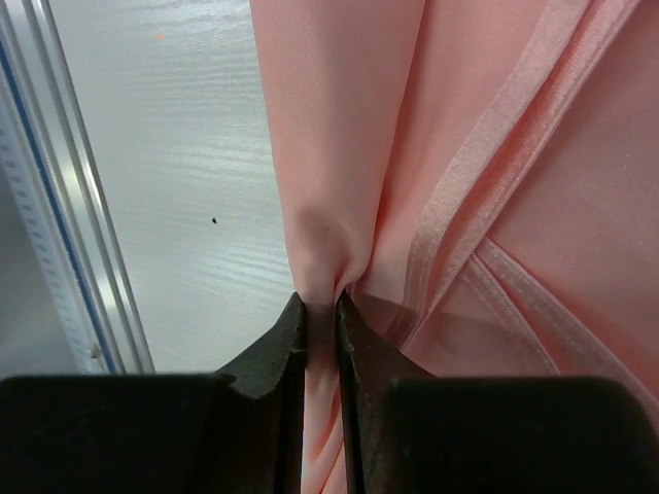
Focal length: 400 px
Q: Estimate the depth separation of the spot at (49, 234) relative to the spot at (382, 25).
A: 18.3 centimetres
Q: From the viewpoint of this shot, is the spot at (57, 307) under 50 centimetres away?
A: Yes
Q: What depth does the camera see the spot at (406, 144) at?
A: 12.0 centimetres
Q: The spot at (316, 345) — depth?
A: 14.1 centimetres
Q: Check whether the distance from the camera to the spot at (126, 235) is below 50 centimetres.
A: Yes
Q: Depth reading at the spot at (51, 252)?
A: 29.9 centimetres
